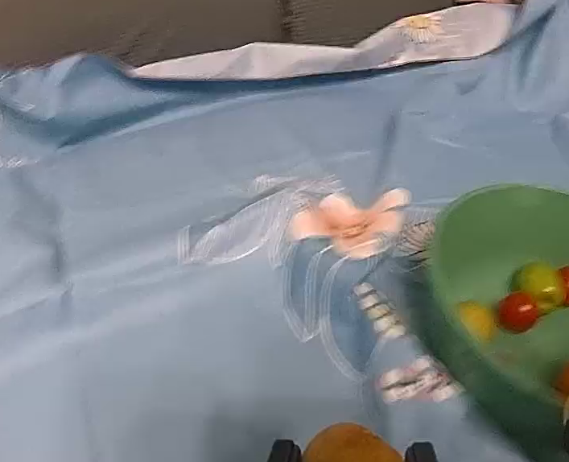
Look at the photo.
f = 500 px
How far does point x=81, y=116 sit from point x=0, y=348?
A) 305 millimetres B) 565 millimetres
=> A
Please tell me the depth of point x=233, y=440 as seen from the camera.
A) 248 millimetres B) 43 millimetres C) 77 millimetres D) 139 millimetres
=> A
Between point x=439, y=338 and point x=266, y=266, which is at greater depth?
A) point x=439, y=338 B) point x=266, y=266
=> B
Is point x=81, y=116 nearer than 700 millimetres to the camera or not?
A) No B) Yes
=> B
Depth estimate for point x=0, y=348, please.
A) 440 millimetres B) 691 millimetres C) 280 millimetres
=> C
